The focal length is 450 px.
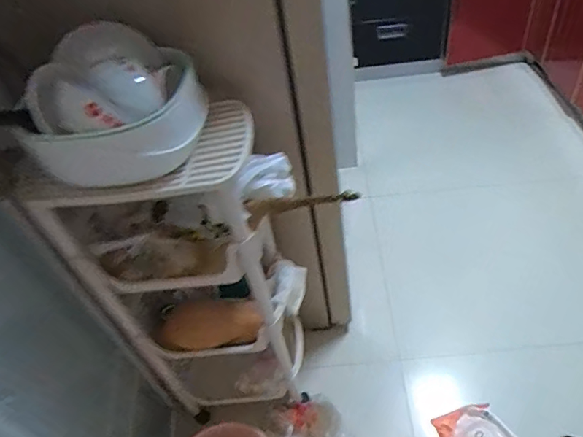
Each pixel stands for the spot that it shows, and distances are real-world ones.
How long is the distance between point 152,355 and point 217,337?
0.561 feet

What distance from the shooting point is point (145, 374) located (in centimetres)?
110.9

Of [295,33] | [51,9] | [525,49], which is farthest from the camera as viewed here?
[525,49]

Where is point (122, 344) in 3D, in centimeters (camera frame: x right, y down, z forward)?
(-38.1, 28.8, 104.4)

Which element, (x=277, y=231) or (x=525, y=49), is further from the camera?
(x=525, y=49)

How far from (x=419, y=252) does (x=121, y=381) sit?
3.884 feet

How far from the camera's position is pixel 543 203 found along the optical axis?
1.912m

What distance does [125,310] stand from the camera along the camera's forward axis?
103.4 cm

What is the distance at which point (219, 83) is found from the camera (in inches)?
38.67

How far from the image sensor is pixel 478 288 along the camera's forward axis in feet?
5.409

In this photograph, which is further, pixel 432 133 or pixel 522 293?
pixel 432 133

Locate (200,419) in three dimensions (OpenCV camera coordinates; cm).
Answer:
(-26.5, 59.3, 132.5)

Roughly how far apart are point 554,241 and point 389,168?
891mm

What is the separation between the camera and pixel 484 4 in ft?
7.166

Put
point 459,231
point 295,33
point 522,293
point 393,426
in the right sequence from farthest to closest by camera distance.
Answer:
point 459,231 → point 522,293 → point 393,426 → point 295,33

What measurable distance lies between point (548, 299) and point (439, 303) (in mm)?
429

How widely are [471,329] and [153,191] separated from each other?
1207 mm

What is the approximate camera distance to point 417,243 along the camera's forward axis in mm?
1807

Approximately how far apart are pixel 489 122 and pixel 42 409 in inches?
85.83

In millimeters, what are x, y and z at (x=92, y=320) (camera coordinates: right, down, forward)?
(-410, 213, 958)

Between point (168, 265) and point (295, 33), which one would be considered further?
point (168, 265)

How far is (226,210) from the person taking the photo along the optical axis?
0.812 meters

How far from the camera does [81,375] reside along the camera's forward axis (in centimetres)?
96.8
